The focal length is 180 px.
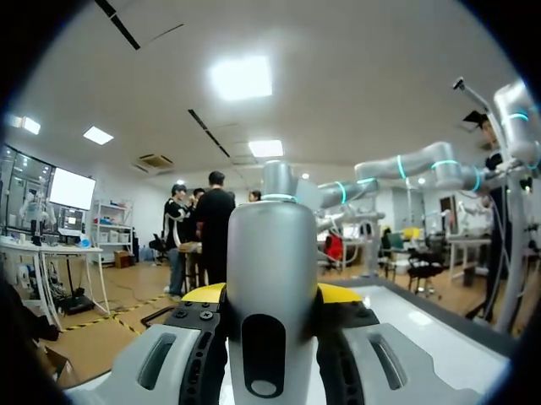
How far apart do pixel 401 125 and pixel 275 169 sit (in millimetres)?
2962

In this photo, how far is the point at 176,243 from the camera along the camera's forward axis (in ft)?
7.263

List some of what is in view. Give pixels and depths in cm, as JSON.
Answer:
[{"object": "probe", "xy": [270, 253], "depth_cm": 7.6}]

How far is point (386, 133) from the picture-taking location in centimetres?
251.9

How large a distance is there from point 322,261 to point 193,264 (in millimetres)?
1866

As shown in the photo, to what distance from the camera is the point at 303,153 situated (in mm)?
3566

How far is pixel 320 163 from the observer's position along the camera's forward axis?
13.031ft

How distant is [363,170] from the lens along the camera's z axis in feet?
2.428

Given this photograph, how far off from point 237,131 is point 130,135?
2.046m

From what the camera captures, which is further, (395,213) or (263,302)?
(395,213)

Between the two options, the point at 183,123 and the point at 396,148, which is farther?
the point at 396,148

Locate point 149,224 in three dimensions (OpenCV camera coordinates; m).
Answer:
(-3.693, 0.461, 4.331)

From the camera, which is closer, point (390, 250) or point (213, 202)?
point (213, 202)

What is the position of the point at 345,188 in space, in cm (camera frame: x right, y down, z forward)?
(29.7, -8.4, 71.1)

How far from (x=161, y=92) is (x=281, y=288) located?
2.553m

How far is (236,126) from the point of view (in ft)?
8.539

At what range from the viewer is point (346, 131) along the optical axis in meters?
2.665

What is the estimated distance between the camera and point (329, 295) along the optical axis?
0.083 m
